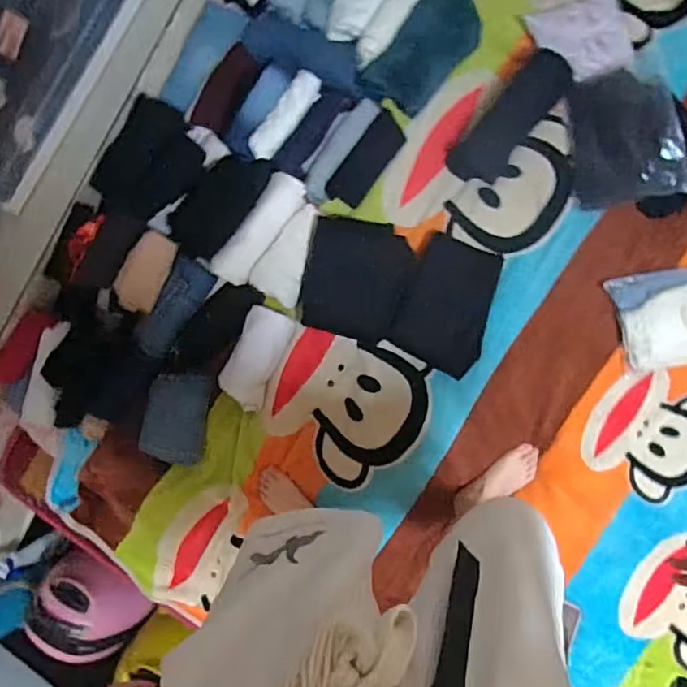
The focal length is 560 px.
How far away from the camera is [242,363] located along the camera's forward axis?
4.286 ft

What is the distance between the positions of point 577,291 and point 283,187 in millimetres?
670

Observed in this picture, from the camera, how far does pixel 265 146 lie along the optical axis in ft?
4.180

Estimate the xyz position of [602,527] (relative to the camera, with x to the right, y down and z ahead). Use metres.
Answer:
(0.550, 0.391, 1.187)

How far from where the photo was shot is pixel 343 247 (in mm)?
1252

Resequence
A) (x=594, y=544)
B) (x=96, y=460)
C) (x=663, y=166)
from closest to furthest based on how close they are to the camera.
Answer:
(x=663, y=166) < (x=594, y=544) < (x=96, y=460)

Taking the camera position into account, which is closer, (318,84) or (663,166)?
(663,166)

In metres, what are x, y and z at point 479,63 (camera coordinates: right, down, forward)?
(0.294, -0.605, 1.208)

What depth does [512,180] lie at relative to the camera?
47.93 inches

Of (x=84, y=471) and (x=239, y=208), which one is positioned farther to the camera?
(x=84, y=471)

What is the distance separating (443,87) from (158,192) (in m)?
0.680

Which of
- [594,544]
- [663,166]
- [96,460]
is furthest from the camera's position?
[96,460]

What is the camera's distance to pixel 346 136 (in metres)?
1.263

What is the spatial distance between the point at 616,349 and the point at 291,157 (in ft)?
2.699

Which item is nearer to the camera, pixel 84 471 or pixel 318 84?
pixel 318 84

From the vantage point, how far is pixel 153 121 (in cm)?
125.5

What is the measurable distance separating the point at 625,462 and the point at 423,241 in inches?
25.31

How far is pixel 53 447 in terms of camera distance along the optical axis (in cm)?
140.4

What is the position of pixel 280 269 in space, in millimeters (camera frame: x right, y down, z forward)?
(-143, -169, 1270)

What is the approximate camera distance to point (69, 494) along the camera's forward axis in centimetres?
142.1

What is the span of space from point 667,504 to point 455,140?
0.906 metres

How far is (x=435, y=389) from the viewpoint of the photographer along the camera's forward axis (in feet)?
4.131

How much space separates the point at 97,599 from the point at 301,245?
1.092 metres
